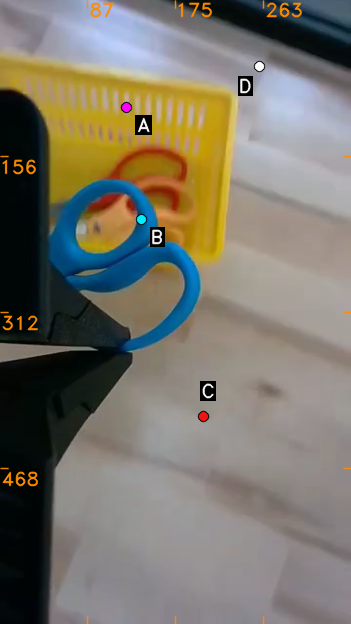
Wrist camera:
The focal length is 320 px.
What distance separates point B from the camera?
4.8in
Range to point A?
8.3in
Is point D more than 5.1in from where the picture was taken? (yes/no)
Yes
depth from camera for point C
8.5in
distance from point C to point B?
5.7in
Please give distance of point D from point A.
5.4in
